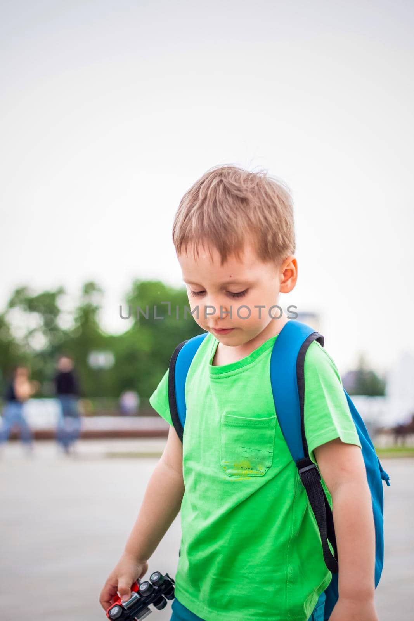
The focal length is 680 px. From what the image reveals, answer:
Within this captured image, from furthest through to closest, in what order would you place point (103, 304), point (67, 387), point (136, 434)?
point (103, 304) → point (136, 434) → point (67, 387)

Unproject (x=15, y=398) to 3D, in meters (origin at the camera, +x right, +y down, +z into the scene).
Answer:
(-4.07, 1.86, 14.40)

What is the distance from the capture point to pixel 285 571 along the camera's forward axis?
1.54 meters

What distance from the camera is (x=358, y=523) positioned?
144cm

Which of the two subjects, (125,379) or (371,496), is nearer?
(371,496)

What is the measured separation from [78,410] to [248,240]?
43.7ft

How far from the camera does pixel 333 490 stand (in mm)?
1480

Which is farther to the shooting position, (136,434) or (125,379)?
(125,379)

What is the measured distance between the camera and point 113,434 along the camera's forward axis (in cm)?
2242

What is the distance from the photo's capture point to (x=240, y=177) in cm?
171

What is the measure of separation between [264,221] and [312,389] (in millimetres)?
412

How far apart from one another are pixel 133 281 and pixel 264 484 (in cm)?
6125

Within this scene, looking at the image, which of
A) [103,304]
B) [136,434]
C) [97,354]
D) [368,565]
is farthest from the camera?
[103,304]

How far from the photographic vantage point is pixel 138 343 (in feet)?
185

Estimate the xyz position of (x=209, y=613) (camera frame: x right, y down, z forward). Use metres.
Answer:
(0.01, 0.71, 1.59)

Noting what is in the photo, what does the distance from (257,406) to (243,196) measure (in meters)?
0.50

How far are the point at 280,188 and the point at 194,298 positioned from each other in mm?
365

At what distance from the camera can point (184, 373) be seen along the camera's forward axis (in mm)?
1875

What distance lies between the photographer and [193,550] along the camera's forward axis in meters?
1.66

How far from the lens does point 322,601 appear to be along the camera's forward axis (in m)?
1.62

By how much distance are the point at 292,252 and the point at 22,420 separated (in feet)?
44.7

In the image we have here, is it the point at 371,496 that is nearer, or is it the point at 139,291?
the point at 371,496

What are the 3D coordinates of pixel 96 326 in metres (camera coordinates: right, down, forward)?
(-9.45, 1.34, 57.88)
